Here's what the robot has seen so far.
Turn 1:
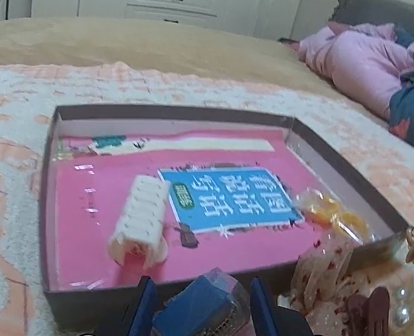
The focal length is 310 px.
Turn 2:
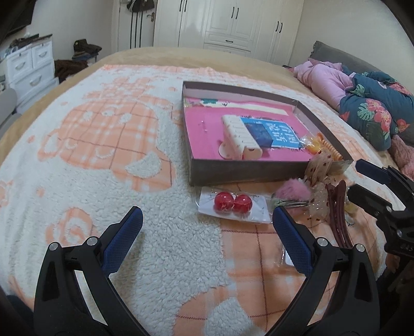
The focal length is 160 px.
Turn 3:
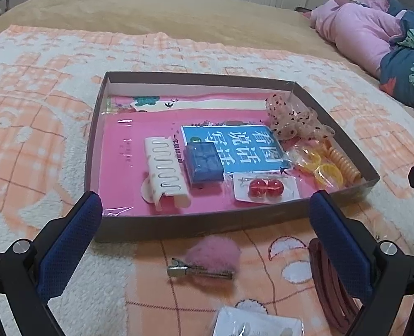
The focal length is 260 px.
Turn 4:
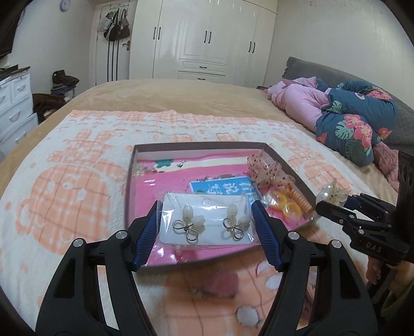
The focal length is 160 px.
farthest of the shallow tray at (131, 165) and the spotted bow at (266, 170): the spotted bow
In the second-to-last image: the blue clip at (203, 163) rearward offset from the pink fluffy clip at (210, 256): 0.073 meters
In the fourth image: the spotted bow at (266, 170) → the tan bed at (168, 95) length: 0.716 meters
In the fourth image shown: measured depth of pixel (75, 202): 0.188 meters
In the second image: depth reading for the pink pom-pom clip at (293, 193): 0.139 meters
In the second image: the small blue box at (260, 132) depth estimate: 0.216 meters
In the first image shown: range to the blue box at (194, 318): 0.099 meters
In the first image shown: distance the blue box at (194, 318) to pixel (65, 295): 0.066 meters
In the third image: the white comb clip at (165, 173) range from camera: 0.203 meters
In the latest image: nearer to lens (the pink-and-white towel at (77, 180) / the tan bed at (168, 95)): the pink-and-white towel
